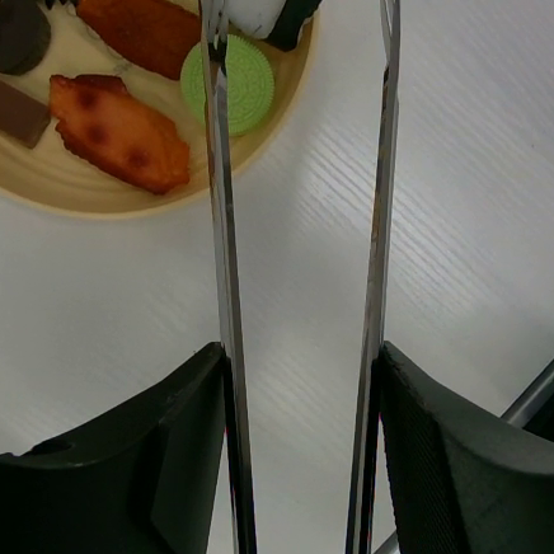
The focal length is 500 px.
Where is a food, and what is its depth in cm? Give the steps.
Location: (132, 142)
Opposite edges: (50, 89), (189, 169)
Span in pixels = sqrt((189 - 50)^2 + (169 - 89)^2) = 160 px
Physical span: about 7.3 cm
Distance from the camera = focal length * physical span / span in pixels = 500 * 7.3 / 160 = 22.8 cm
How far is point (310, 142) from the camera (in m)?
0.263
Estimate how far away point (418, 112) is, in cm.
26.7
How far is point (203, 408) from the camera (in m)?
0.114
